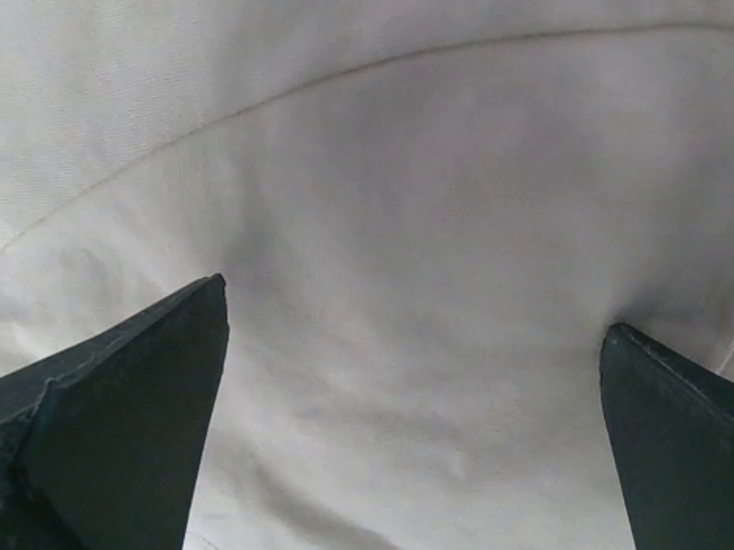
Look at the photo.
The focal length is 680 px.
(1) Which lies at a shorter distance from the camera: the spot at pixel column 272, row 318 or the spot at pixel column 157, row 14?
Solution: The spot at pixel column 157, row 14
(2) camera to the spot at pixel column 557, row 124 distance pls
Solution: 12.7 cm
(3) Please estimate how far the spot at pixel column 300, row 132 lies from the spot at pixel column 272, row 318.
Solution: 4.6 cm
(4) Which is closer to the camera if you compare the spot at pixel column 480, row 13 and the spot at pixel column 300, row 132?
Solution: The spot at pixel column 480, row 13
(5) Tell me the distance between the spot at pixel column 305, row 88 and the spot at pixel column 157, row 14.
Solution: 3.4 cm
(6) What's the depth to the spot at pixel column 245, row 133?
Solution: 15.0 cm
